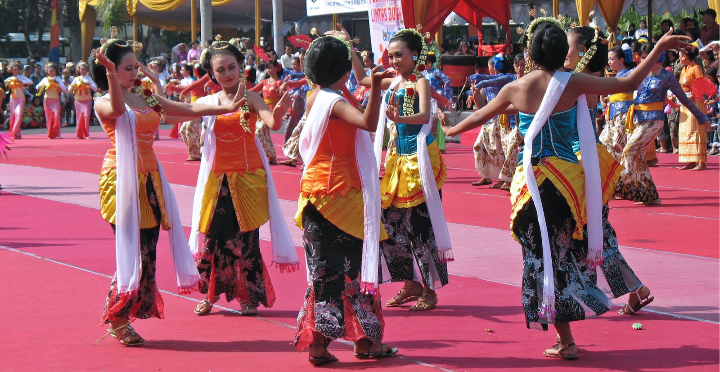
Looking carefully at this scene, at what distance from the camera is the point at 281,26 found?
1013 inches

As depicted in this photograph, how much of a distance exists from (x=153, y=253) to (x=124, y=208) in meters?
0.34

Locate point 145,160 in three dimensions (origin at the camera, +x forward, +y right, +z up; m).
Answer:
(5.12, -1.20, 0.14)

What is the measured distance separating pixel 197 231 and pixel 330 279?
1.48 metres

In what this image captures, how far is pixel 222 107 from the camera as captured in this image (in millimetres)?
5156

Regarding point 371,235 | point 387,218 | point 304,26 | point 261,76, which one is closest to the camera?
point 371,235

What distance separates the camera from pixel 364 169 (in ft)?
15.0

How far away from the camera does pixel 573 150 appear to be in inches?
187

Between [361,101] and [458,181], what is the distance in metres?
2.83

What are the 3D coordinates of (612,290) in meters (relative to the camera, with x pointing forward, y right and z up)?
(5.38, 1.47, -0.61)

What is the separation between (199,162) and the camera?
1569 cm

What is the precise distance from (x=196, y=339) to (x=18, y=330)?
1041 millimetres

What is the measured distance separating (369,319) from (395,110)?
1038mm

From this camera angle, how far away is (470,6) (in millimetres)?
20344

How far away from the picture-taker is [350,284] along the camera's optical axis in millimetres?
4566

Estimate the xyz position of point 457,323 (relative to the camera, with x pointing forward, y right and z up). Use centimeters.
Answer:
(535, 57, -80)

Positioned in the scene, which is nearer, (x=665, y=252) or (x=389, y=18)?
(x=665, y=252)

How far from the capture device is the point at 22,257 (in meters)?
7.54

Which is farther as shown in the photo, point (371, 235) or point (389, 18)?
point (389, 18)

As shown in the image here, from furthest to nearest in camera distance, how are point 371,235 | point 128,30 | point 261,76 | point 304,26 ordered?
point 128,30
point 304,26
point 261,76
point 371,235

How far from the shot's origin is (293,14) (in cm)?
3609

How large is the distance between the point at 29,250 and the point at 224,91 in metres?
3.11

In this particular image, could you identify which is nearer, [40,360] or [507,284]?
[40,360]
